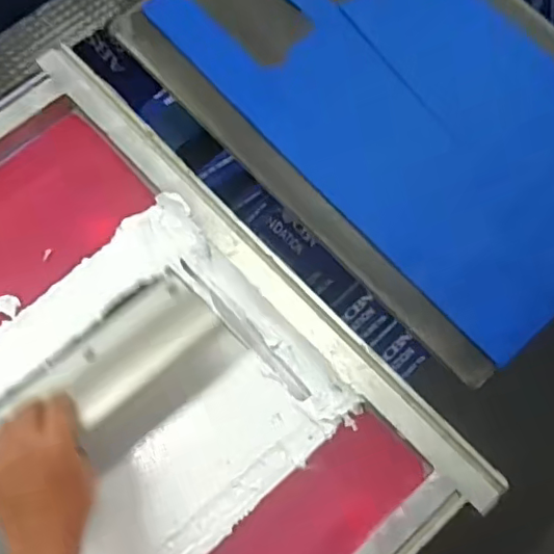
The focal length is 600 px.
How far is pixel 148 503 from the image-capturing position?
0.544 m

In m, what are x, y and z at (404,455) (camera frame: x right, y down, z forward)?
(0.124, 0.174, 0.555)

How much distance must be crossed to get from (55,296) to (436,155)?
53.5cm

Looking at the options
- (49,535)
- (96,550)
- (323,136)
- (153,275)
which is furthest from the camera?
(323,136)

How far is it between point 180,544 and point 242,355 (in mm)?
187

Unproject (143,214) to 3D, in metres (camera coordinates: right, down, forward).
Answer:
(-0.140, -0.064, 0.668)

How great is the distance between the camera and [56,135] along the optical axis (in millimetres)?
722

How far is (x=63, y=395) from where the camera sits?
53.5 cm

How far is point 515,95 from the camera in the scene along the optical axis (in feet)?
2.396

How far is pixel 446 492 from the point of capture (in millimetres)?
509

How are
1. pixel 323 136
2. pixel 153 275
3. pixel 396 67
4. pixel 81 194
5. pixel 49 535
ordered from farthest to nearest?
pixel 323 136, pixel 396 67, pixel 81 194, pixel 153 275, pixel 49 535

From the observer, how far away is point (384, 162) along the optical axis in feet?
3.045

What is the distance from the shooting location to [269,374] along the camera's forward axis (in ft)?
1.934

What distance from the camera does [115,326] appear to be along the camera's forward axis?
1.971 feet

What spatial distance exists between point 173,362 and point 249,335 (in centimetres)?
8.8

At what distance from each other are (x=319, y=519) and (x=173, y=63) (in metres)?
0.545

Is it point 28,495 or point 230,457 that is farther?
point 230,457

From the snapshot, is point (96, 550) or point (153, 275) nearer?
point (96, 550)

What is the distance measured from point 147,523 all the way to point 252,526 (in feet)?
0.317

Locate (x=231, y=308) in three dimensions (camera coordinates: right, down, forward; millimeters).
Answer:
(-46, 34, 626)

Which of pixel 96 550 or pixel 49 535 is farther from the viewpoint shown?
pixel 96 550

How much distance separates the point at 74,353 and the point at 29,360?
0.048 meters

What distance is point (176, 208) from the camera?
651 millimetres
